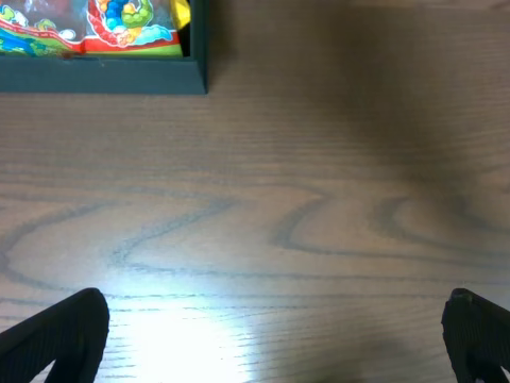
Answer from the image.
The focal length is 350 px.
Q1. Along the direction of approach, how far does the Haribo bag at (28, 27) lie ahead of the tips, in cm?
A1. About 16.8 cm

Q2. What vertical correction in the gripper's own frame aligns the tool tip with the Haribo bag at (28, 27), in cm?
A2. Up by 7.5 cm

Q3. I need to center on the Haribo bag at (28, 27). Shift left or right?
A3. Left

